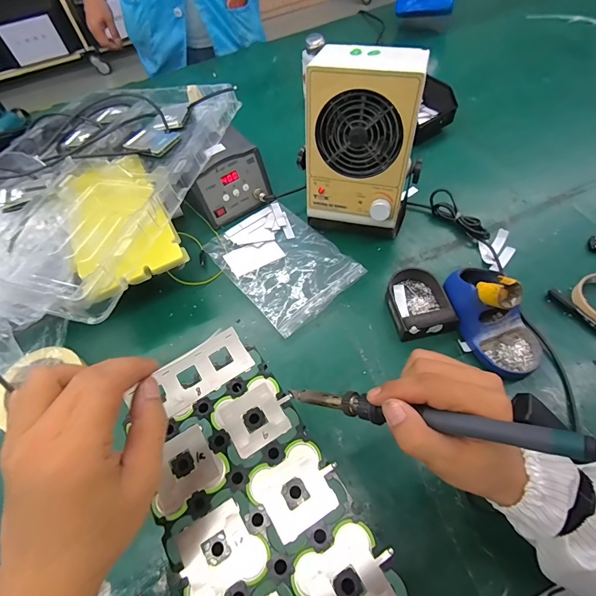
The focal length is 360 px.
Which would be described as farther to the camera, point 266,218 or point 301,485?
point 266,218

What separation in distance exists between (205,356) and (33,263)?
1.059ft

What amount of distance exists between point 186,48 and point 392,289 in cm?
87.9

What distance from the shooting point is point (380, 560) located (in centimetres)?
25.7

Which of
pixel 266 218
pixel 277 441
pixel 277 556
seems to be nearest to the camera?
pixel 277 556

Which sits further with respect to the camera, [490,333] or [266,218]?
[266,218]

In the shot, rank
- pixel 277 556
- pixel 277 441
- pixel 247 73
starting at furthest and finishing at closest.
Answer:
pixel 247 73 → pixel 277 441 → pixel 277 556

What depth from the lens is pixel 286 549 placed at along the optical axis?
0.872 feet

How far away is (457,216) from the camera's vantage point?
22.86 inches

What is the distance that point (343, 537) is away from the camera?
0.876 ft

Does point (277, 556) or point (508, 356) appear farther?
point (508, 356)

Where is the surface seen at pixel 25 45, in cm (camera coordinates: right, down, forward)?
(-148.8, -137.9, 196.9)

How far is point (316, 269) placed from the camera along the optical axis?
0.567 metres

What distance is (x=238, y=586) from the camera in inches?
10.09

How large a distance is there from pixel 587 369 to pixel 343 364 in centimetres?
30.7

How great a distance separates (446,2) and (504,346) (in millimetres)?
847

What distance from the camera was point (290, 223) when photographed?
0.625 metres

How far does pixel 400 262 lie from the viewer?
565 millimetres

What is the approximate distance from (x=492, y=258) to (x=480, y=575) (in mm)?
402

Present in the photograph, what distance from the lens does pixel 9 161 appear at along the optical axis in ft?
1.926

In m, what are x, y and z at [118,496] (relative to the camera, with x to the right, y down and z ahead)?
(-0.098, 0.109, 0.198)

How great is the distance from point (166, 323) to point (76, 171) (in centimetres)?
27.5

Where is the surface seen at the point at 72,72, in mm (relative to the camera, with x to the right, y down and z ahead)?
(-1318, -1318, 2110)
